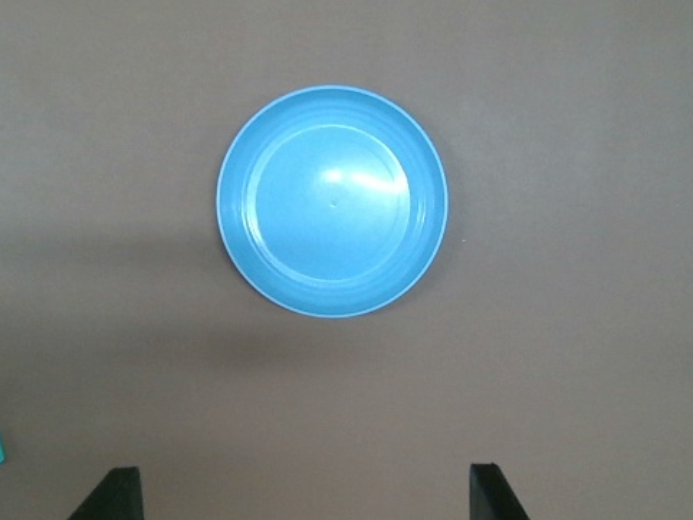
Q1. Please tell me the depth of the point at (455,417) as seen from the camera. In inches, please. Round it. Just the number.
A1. 21

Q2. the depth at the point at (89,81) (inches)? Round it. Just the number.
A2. 19

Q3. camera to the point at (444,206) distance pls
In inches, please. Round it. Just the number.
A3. 19

